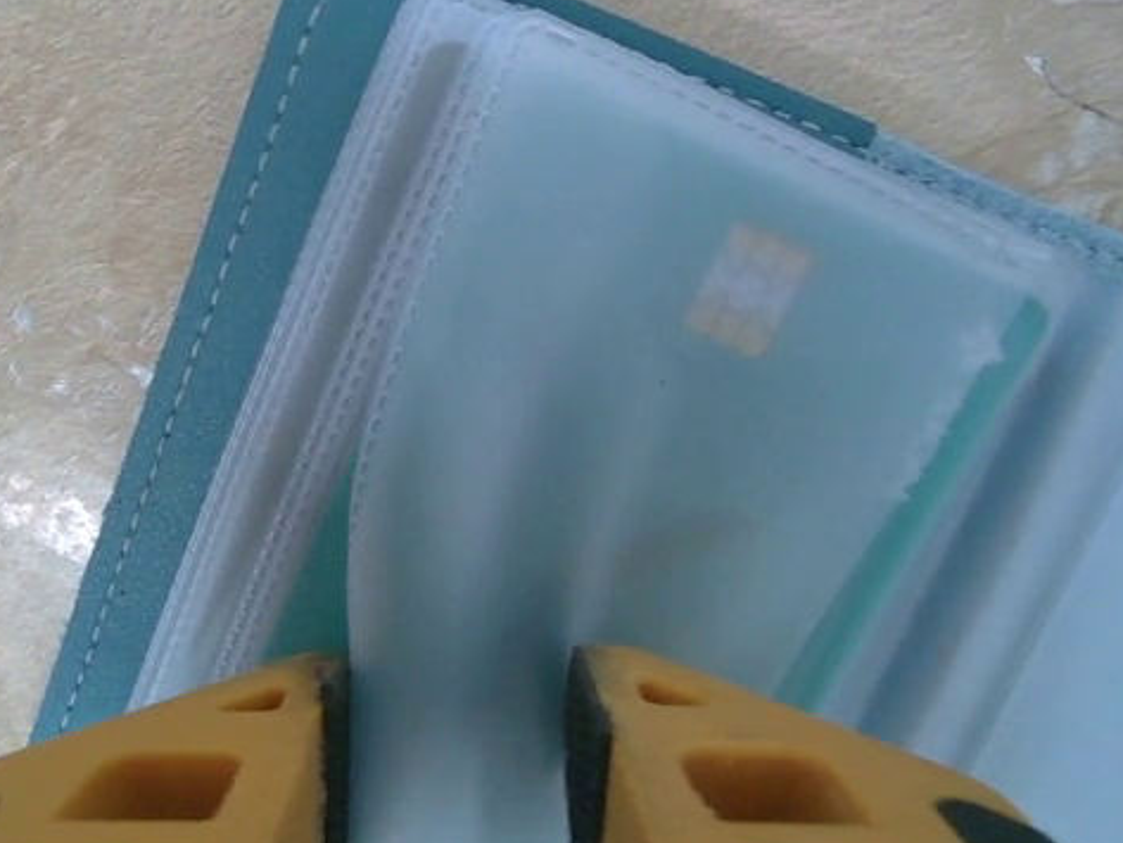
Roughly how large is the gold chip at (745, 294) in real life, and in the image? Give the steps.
Actual size ≈ 1.1 cm
Edge pixels: (720, 345), (775, 235)
Apparent size = √((775 − 720)² + (345 − 235)²) = 123 px
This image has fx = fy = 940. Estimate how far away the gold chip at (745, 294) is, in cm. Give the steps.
Depth = focal length × actual size ÷ apparent size = 940 × 1.1 ÷ 123 = 8.4 cm
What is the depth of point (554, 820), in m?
0.091
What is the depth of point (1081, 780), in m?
0.094
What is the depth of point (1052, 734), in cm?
9.3
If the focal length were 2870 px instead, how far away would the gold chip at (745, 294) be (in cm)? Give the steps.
Depth = focal length × actual size ÷ apparent size = 2870 × 1.1 ÷ 123 = 25.7 cm
